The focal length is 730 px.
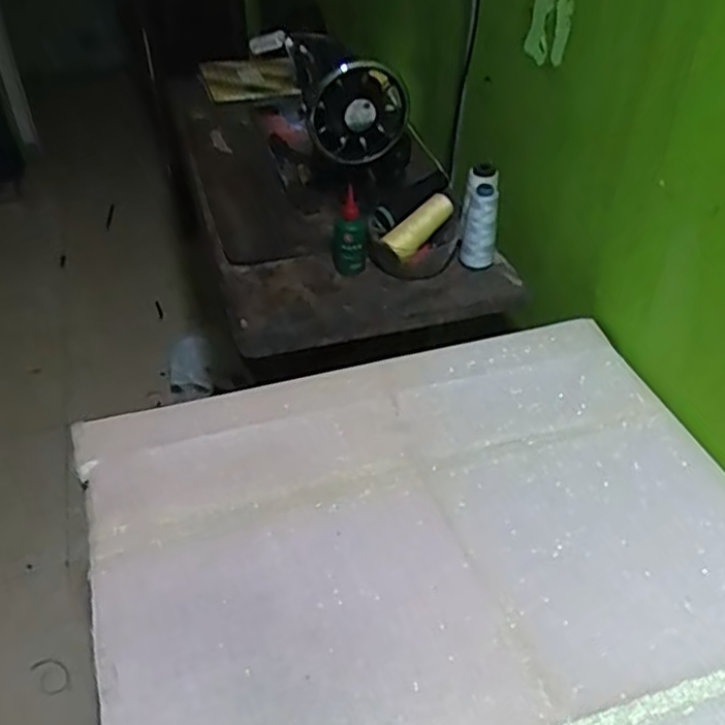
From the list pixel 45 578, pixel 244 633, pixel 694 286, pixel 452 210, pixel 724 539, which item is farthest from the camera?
pixel 45 578

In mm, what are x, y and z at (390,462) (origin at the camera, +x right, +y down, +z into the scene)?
(29, 101, 740)

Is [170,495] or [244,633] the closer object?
[244,633]

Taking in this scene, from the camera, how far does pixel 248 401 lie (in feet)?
2.589

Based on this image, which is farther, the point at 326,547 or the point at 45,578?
the point at 45,578

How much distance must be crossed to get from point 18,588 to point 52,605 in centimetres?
8.3

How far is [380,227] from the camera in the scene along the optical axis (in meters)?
0.981

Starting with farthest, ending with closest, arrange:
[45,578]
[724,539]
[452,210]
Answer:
[45,578] → [452,210] → [724,539]

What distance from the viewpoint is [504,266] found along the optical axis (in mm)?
1027

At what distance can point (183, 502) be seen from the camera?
2.286ft

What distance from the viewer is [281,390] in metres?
0.805

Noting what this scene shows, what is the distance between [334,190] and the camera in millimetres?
1087

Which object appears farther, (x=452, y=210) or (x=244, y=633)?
(x=452, y=210)

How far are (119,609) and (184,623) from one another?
57 mm

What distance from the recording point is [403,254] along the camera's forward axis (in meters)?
0.979

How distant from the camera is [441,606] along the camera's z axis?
62.4 cm

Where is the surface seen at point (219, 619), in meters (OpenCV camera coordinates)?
(-0.120, 0.215, 0.611)

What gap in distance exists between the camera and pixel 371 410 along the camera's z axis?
0.780 meters

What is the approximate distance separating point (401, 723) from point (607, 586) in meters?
0.221

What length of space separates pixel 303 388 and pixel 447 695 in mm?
360

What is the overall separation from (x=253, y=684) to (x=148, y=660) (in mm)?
87

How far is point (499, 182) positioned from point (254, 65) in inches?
27.17

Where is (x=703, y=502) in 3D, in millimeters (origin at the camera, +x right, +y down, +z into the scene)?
(330, 135, 703)
